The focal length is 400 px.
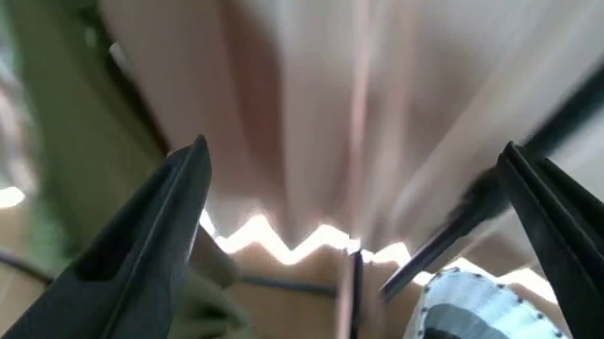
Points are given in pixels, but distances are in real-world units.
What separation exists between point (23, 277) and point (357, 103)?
2.997 feet

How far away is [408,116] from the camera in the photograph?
57.2 centimetres

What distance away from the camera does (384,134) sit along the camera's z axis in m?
0.62

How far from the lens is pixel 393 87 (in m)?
0.52

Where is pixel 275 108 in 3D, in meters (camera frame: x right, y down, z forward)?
(-0.040, -0.091, 0.601)

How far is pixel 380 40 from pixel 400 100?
0.367 ft

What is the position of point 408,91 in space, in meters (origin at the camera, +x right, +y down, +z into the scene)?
(0.142, -0.105, 0.525)

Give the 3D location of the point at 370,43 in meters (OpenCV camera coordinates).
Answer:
(0.080, -0.147, 0.461)

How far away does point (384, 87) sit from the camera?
52.4 cm

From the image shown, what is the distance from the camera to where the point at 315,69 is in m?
0.51

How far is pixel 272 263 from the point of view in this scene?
3.308ft

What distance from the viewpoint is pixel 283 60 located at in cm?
50.8

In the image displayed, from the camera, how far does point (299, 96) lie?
22.26 inches

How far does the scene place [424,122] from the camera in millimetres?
578
